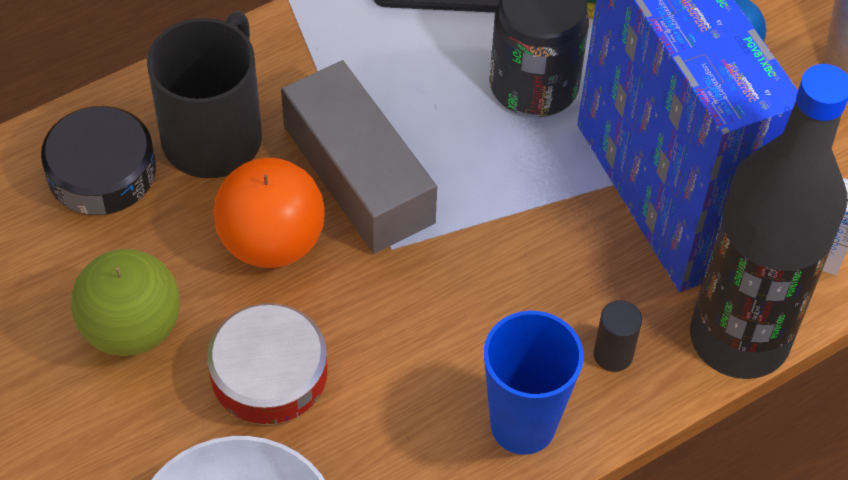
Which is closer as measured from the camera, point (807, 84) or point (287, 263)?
point (807, 84)

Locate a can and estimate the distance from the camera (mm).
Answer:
(98,160), 1334 mm

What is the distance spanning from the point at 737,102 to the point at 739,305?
5.62 inches

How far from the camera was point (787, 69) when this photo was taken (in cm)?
144.0

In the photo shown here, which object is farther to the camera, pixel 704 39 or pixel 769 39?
pixel 769 39

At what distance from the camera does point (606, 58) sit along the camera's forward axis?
1295 millimetres

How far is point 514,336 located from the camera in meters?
1.203

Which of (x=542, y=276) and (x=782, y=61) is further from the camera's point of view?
(x=782, y=61)

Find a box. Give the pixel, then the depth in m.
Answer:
(679, 115), 1.206 m

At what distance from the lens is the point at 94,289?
48.58 inches

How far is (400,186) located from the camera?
130.4 centimetres

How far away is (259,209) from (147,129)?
14.4 cm

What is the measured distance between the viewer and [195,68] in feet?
4.511

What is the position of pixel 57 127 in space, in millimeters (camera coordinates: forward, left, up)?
(1351, 283, 87)

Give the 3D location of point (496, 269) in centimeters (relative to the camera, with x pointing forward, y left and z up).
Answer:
(132.9, -5.5, -2.2)

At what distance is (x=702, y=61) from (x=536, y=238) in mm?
226

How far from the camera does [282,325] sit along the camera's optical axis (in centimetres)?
125.9

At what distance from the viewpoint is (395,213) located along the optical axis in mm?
1303

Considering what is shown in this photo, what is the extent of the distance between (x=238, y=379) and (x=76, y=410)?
12.4 cm
